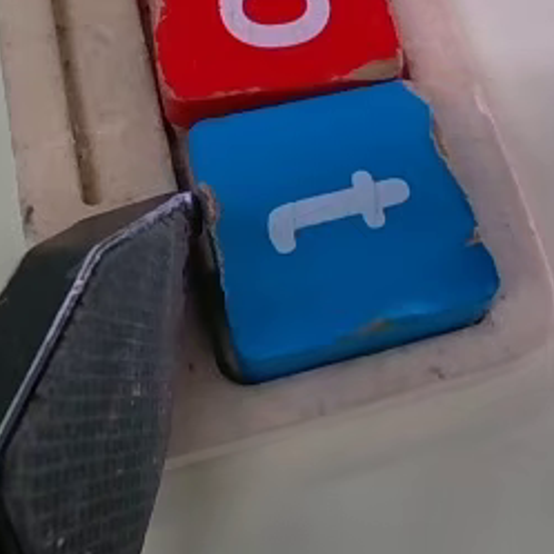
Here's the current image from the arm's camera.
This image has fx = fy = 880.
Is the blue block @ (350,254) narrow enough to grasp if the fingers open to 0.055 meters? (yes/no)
yes
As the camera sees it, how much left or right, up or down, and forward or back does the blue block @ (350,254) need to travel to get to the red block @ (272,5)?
left by 0.011 meters, up by 0.031 meters, forward by 0.014 meters
